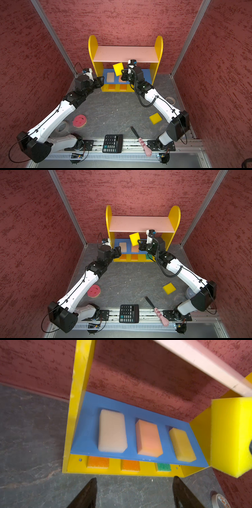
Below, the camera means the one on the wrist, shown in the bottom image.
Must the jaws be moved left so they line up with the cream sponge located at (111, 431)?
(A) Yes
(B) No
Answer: A
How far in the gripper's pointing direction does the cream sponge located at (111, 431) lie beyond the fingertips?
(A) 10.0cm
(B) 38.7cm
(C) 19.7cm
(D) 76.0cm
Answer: C
